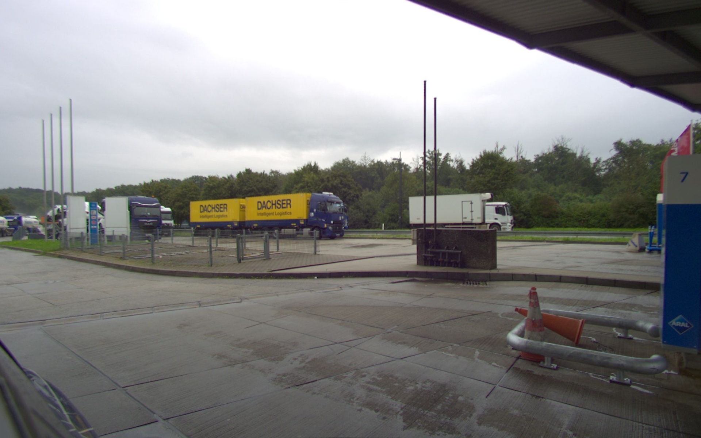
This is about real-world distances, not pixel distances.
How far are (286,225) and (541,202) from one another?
1120 inches

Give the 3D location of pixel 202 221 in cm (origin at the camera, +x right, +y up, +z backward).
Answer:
(-1535, -35, -3931)

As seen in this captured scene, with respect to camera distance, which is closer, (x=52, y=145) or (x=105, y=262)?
(x=105, y=262)

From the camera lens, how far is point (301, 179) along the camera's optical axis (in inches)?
2208

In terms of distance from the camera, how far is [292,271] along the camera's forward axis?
9945 mm

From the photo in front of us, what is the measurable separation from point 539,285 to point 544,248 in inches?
477

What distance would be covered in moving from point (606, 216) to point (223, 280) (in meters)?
41.4

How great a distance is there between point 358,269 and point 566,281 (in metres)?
4.96

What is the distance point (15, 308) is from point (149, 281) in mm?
3367

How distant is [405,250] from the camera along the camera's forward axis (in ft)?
61.3

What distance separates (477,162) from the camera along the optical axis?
45.3 meters

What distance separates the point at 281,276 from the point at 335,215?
846 inches

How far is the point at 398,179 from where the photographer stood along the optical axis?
48.5m

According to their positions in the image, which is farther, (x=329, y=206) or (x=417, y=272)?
(x=329, y=206)

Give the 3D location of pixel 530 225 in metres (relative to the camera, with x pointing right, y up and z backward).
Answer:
(21.01, -0.88, -41.29)

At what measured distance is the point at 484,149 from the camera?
45.1m

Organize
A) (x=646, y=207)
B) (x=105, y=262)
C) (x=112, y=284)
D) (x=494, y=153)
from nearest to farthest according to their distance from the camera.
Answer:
(x=112, y=284)
(x=105, y=262)
(x=646, y=207)
(x=494, y=153)

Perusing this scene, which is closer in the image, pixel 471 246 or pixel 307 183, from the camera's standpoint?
pixel 471 246

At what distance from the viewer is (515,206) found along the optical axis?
40649 mm

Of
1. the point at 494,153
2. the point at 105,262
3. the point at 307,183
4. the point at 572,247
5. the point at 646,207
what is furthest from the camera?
the point at 307,183

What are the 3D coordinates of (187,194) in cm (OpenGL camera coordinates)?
(-2940, 425, -6796)

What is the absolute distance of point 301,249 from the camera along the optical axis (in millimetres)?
13915

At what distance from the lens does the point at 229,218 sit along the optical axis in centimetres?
3709
